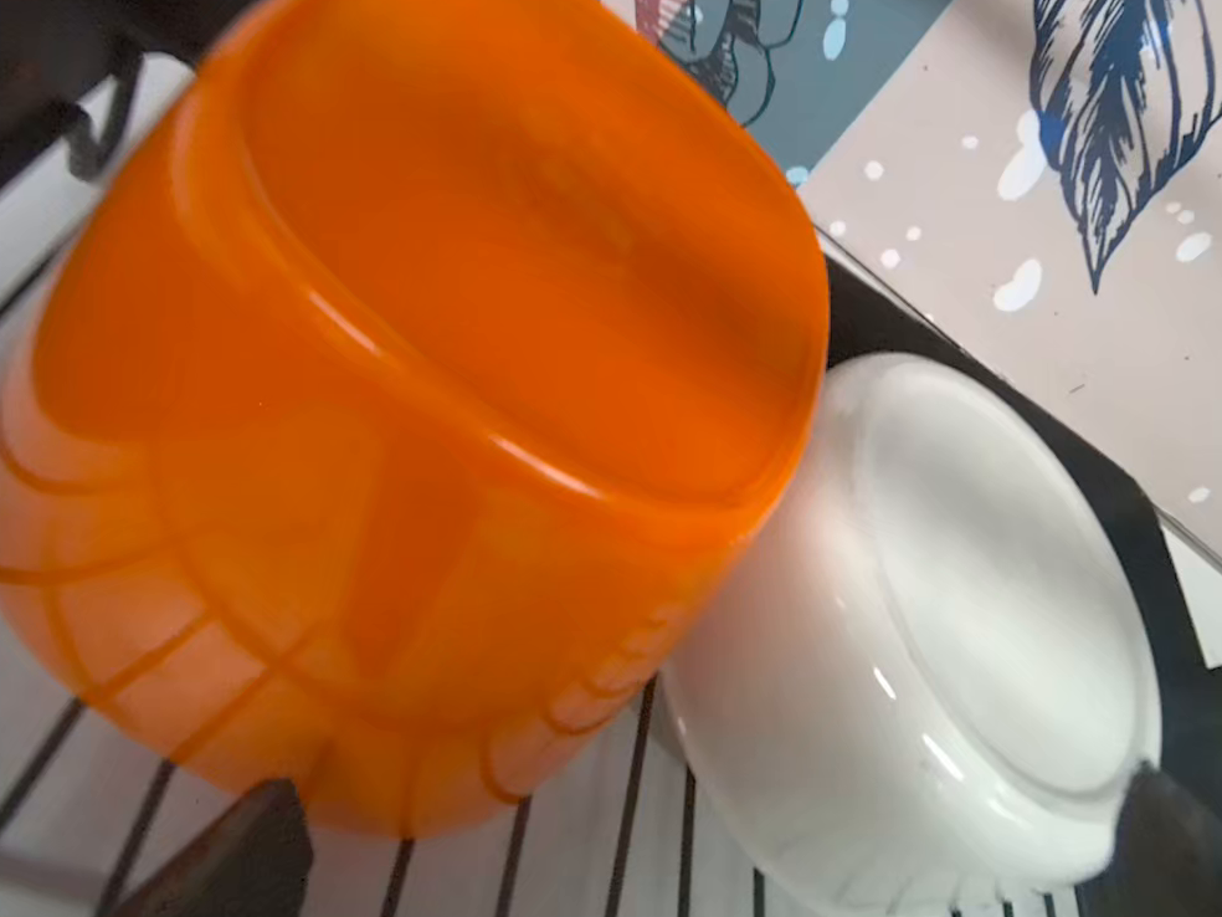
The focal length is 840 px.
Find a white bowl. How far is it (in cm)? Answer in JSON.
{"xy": [910, 672], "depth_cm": 14.3}
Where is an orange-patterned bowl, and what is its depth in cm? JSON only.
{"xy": [406, 403], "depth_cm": 8.2}
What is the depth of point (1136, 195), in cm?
37.1
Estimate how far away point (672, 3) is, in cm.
35.6
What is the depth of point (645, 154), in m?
0.12
